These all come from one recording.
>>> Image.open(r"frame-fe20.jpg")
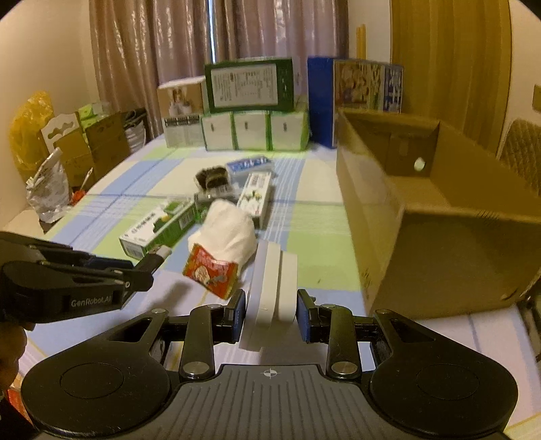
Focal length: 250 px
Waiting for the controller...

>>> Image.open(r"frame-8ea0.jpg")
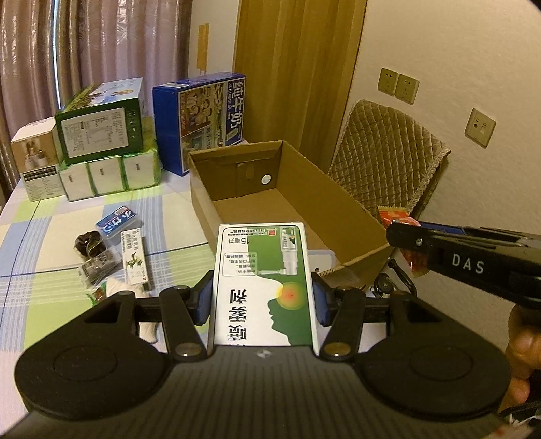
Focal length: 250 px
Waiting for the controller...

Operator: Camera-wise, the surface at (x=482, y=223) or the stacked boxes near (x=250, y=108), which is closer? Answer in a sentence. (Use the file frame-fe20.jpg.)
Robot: Between the stacked boxes near (x=250, y=108) and the surface at (x=482, y=223), the nearer to the camera turns out to be the surface at (x=482, y=223).
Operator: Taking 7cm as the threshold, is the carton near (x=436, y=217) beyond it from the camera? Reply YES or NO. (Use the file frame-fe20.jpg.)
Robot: YES
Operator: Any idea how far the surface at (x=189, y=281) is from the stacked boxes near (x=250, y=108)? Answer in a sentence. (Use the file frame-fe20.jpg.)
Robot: As the crow flies, the surface at (x=189, y=281) to the stacked boxes near (x=250, y=108) is 42.9cm.
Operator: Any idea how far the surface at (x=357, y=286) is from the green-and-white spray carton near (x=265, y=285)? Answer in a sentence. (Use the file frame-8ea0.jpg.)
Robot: Measured point to point, the surface at (x=357, y=286) and the green-and-white spray carton near (x=265, y=285) are 28.2cm apart.
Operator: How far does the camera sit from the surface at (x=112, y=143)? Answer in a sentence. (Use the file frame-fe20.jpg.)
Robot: From where the picture was taken, the surface at (x=112, y=143) is about 118.4cm away.
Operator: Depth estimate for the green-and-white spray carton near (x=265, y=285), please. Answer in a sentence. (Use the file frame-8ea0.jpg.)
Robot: In camera coordinates, the green-and-white spray carton near (x=265, y=285) has a depth of 13.4cm.
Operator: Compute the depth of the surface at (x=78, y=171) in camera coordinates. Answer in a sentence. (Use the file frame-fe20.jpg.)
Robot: From the lens, the surface at (x=78, y=171) is about 102.1cm away.
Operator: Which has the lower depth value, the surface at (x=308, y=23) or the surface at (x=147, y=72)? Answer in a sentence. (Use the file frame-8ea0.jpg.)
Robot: Comparing the surface at (x=308, y=23) with the surface at (x=147, y=72), the nearer to the camera is the surface at (x=308, y=23).
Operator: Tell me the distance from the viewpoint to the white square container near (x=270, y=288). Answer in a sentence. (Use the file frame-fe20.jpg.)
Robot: The camera sees the white square container near (x=270, y=288) at a depth of 12.8cm.
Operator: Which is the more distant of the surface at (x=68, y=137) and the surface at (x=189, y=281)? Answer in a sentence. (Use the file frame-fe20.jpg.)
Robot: Between the surface at (x=68, y=137) and the surface at (x=189, y=281), the greater distance from the camera belongs to the surface at (x=68, y=137).
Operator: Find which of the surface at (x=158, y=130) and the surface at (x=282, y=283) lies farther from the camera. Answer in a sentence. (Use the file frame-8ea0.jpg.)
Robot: Of the pair the surface at (x=158, y=130) and the surface at (x=282, y=283), the one farther out is the surface at (x=158, y=130).
